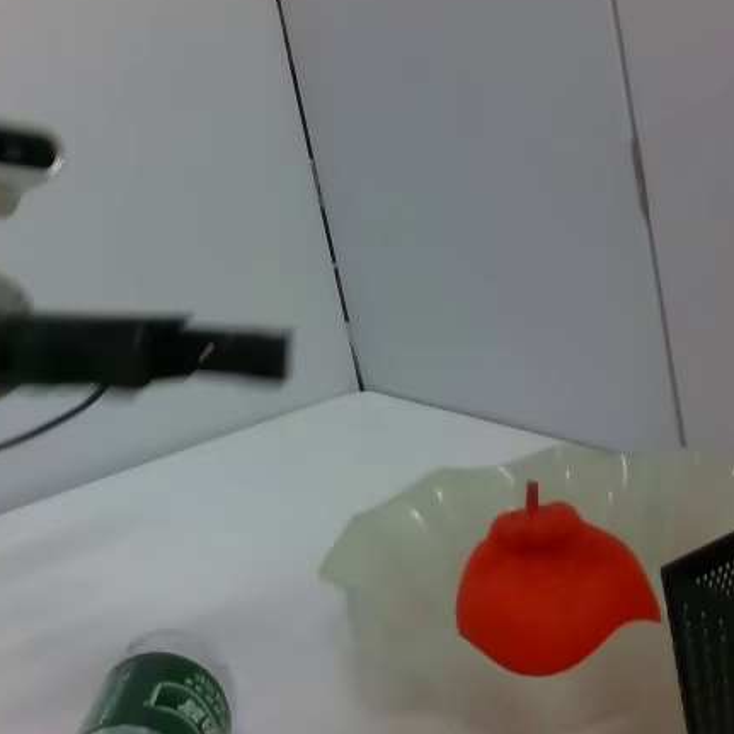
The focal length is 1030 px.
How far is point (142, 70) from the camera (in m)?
0.921
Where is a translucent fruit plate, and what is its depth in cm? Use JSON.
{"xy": [430, 540], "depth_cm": 55.8}
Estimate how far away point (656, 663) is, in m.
0.408
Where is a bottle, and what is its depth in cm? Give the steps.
Position in the image: (164, 702)
Opposite edges: (103, 685), (230, 685)
Apparent size = 230 - 103 = 127 px
Actual size: about 5.6 cm
Distance from the camera = focal length * actual size / apparent size = 1030 * 5.6 / 127 = 45.4 cm
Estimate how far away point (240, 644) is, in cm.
57.7
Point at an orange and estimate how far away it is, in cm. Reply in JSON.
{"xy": [550, 593], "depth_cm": 44.6}
